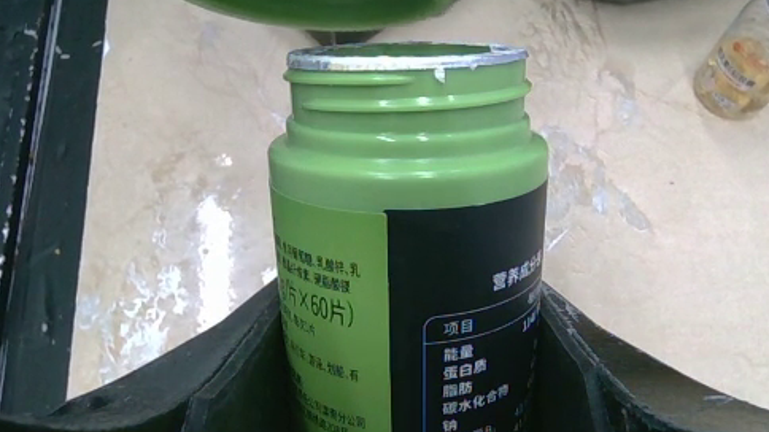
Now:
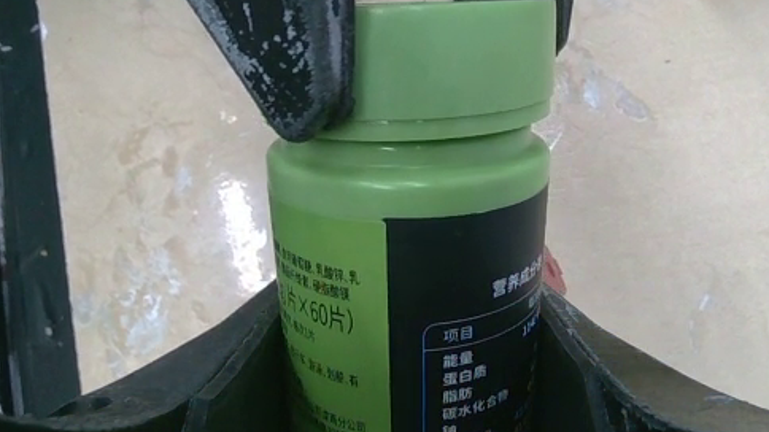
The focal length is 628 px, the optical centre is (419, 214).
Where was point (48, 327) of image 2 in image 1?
[44, 324]
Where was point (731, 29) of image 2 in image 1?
[732, 165]
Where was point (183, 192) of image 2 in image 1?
[206, 218]
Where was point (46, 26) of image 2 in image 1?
[110, 43]
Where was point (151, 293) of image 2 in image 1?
[156, 307]
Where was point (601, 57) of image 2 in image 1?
[612, 168]
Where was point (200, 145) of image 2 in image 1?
[231, 178]
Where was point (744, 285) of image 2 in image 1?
hidden
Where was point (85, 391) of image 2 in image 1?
[70, 392]
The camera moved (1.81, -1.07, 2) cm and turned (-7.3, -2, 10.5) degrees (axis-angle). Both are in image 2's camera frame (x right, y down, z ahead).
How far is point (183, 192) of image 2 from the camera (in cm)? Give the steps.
Match in image 1: (206, 218)
Lens distortion: small
With the camera's turn undone = (206, 218) rotated by (7.3, 2, -10.5) degrees = (226, 175)
Shift in x = 226 - 183 = 43 px
Pixels from centre = 226 - 419 = -193 px
Depth = (focal length * move right - pixels from centre * move ahead) / shift = (628 * 1.81 - (-193) * 2) / 43 = (1136.68 - (-386)) / 43 = 1522.68 / 43 = 35.4 cm
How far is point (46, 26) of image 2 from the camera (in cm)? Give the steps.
Match in image 1: (110, 43)
Lens distortion: small
With the camera's turn undone = (110, 43) rotated by (7.3, 2, -10.5) degrees = (92, 18)
Shift in x = 92 - 46 = 46 px
Pixels from centre = 92 - 419 = -327 px
Depth = (focal length * move right - pixels from centre * move ahead) / shift = (628 * 1.81 - (-327) * 2) / 46 = (1136.68 - (-654)) / 46 = 1790.68 / 46 = 38.9 cm
